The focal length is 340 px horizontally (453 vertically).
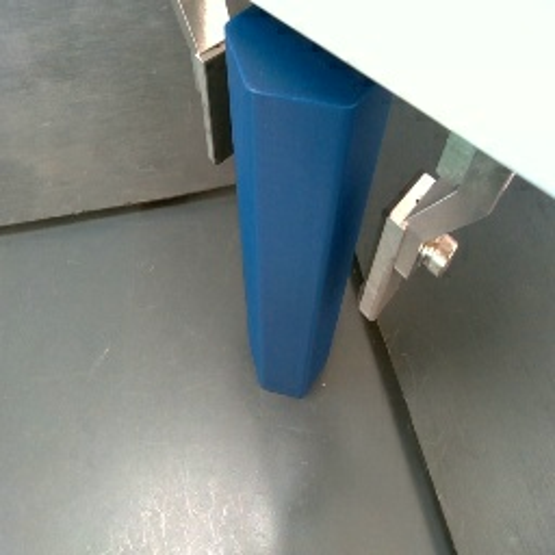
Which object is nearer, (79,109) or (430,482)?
(430,482)

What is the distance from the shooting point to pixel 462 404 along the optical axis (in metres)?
0.172

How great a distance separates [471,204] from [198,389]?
0.164m

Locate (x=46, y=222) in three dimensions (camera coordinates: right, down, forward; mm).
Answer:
(-174, -34, 261)

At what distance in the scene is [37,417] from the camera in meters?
0.198

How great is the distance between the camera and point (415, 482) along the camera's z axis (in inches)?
7.25

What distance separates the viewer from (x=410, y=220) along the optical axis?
10.4 centimetres

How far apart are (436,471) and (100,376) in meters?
0.196

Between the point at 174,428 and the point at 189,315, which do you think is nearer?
the point at 174,428

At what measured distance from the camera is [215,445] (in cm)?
19.2

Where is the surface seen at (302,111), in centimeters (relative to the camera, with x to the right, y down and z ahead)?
(0.8, -3.1, 8.4)

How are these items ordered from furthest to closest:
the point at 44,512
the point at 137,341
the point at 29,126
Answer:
the point at 29,126 > the point at 137,341 > the point at 44,512

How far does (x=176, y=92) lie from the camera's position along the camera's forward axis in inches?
9.83

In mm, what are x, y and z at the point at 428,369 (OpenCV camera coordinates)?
(87, 37, 187)

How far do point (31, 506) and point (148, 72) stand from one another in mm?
217

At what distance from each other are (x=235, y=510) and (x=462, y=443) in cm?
11.9

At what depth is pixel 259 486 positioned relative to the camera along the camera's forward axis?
7.21 inches

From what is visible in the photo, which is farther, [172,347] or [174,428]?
[172,347]

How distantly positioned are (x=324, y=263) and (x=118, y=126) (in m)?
0.200

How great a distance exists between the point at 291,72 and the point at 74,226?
23.4 cm

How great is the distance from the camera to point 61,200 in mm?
253

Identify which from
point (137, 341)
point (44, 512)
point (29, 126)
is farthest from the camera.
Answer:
point (29, 126)

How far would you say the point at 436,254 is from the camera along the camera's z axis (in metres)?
0.106
